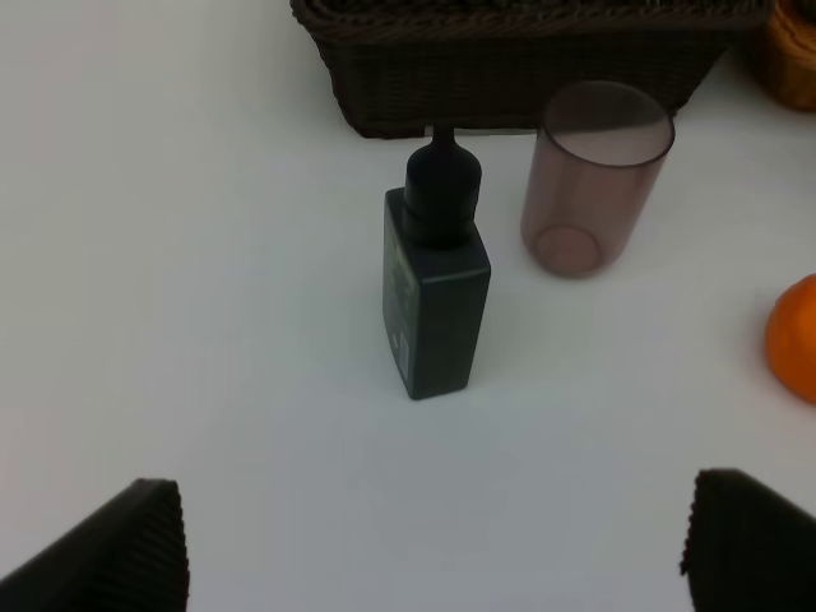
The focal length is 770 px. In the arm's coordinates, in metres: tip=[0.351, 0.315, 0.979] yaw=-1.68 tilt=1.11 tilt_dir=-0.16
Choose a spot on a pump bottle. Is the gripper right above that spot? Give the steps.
Pump bottle: at (434, 287)
Spot straight below the gripper: below the image
Gap right in the image ≈ 0.019 m
Gap up in the image ≈ 0.167 m
Image right, in the arm's axes = (cos(yaw), sin(yaw)) = (cos(-1.68), sin(-1.68)) = (-0.109, -0.994)
Image up, in the arm's axes = (-sin(yaw), cos(yaw)) = (0.994, -0.109)
Move = gap right × image right + gap up × image up = 0.019 × (-0.109, -0.994) + 0.167 × (0.994, -0.109) = (0.164, -0.037) m
Goal = tip + move = (0.351, 0.315) + (0.164, -0.037) = (0.515, 0.278) m
Distance to move = √(0.164² + (-0.037)²) = 0.168 m
Lined up (within 0.02 m)? 0.168 ≥ 0.02, so no
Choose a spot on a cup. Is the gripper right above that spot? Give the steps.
Cup: at (593, 177)
Spot straight below the gripper: below the image
Gap right in the image ≈ 0.102 m
Gap up in the image ≈ 0.245 m
Image right, in the arm's axes = (cos(yaw), sin(yaw)) = (cos(-1.68), sin(-1.68)) = (-0.109, -0.994)
Image up, in the arm's axes = (-sin(yaw), cos(yaw)) = (0.994, -0.109)
Move = gap right × image right + gap up × image up = 0.102 × (-0.109, -0.994) + 0.245 × (0.994, -0.109) = (0.232, -0.128) m
Goal = tip + move = (0.351, 0.315) + (0.232, -0.128) = (0.583, 0.187) m
Distance to move = √(0.232² + (-0.128)²) = 0.265 m
Lined up (within 0.02 m)? 0.265 ≥ 0.02, so no
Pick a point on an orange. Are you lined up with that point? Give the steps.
Orange: at (796, 337)
Spot straight below the gripper: below the image
Gap right in the image ≈ 0.212 m
Gap up in the image ≈ 0.189 m
Image right, in the arm's axes = (cos(yaw), sin(yaw)) = (cos(-1.68), sin(-1.68)) = (-0.109, -0.994)
Image up, in the arm's axes = (-sin(yaw), cos(yaw)) = (0.994, -0.109)
Move = gap right × image right + gap up × image up = 0.212 × (-0.109, -0.994) + 0.189 × (0.994, -0.109) = (0.165, -0.231) m
Goal = tip + move = (0.351, 0.315) + (0.165, -0.231) = (0.516, 0.084) m
Distance to move = √(0.165² + (-0.231)²) = 0.284 m
Lined up (within 0.02 m)? 0.284 ≥ 0.02, so no
